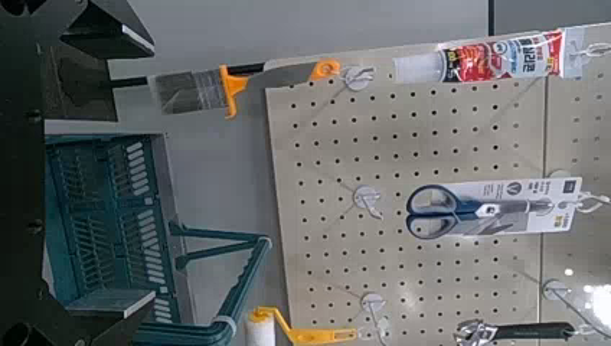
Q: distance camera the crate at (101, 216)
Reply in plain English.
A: In camera coordinates, the crate at (101, 216) has a depth of 39.0 cm.
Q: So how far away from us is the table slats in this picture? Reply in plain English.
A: This photo doesn't show any table slats.
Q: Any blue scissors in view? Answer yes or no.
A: Yes.
